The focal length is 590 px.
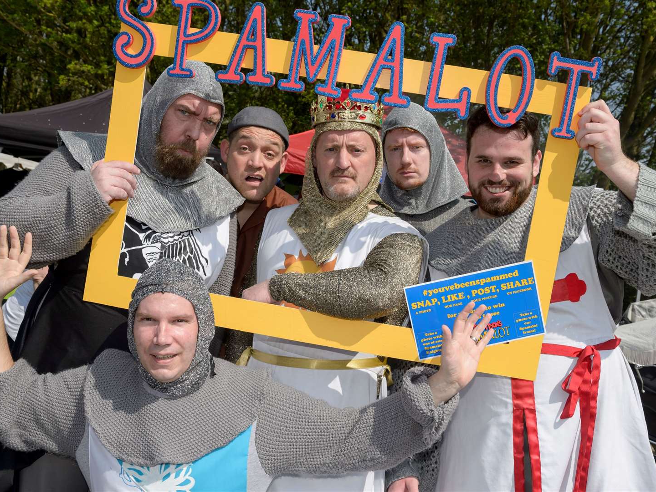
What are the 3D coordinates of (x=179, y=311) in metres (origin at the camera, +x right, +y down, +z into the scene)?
(-0.46, 0.20, 1.82)

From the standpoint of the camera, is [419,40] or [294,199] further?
[419,40]

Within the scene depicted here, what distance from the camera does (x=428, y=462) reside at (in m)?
2.25

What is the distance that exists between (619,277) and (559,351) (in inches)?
14.3

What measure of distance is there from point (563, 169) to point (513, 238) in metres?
0.31

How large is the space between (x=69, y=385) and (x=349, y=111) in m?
1.40

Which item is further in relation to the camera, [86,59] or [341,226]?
[86,59]

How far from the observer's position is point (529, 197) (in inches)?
91.2

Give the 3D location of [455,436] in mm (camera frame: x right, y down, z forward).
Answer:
(486, 724, 2246)

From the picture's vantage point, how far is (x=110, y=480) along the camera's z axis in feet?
5.96

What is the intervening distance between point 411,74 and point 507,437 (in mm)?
1344

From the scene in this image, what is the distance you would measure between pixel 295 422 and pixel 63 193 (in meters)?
1.13

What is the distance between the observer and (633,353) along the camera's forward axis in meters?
5.01

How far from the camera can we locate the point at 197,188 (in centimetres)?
249

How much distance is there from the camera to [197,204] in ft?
7.99

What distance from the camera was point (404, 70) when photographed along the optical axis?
81.4 inches

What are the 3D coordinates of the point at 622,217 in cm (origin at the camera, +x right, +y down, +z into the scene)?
(99, -10, 199)

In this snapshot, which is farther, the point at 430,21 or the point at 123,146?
the point at 430,21

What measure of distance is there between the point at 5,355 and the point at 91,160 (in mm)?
796

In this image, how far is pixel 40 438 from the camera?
1907 mm

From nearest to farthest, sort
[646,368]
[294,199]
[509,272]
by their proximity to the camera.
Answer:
[509,272] → [294,199] → [646,368]

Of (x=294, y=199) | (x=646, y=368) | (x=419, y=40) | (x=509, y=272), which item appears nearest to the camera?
(x=509, y=272)

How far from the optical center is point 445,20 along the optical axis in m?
10.6
